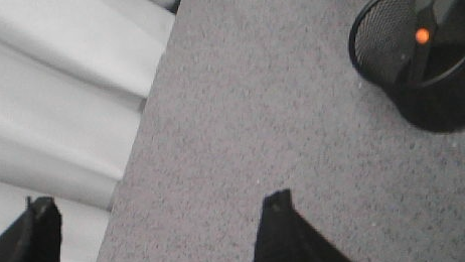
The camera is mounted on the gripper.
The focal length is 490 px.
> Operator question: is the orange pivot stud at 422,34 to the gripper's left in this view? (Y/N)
N
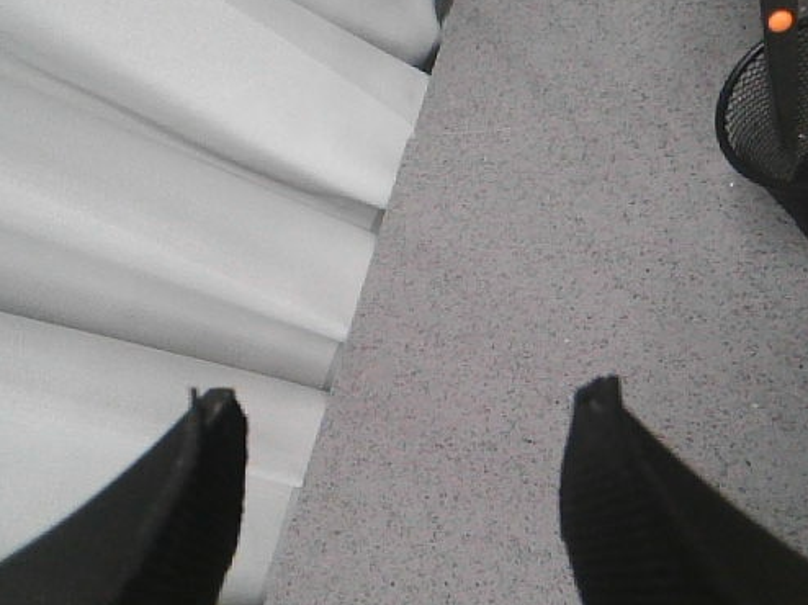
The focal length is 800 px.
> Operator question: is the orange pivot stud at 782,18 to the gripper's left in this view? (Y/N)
N
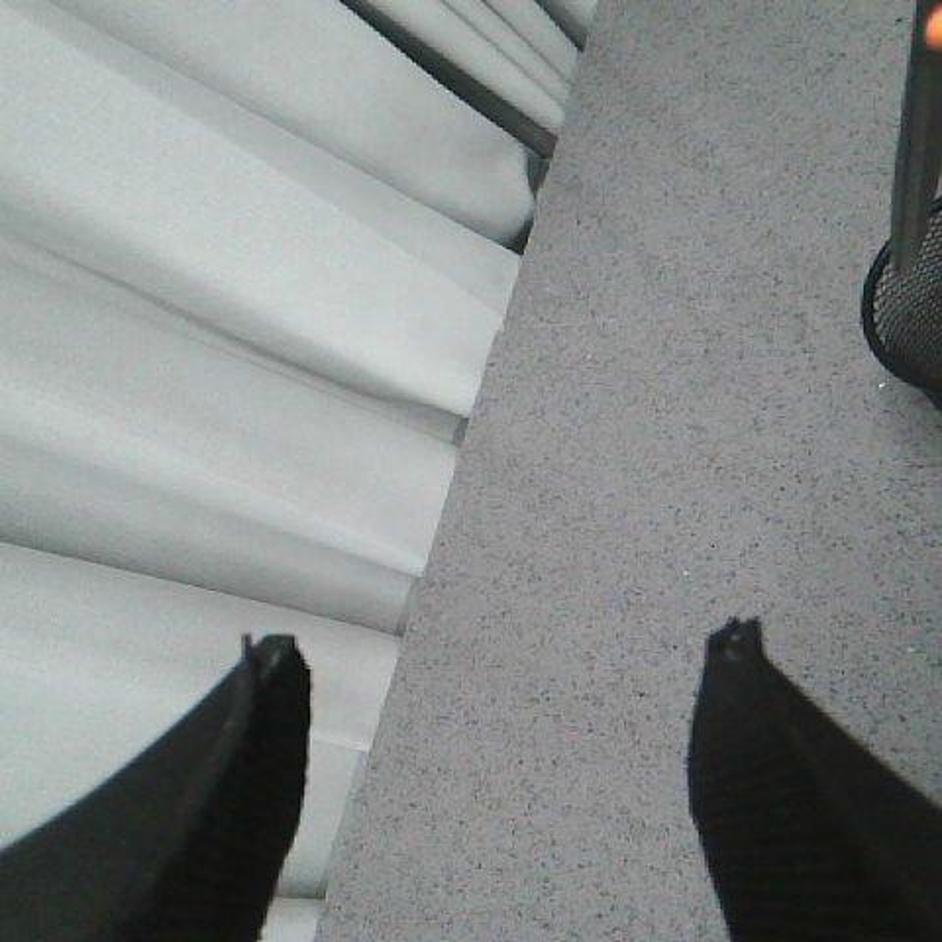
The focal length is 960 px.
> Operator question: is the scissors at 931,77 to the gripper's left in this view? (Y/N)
N
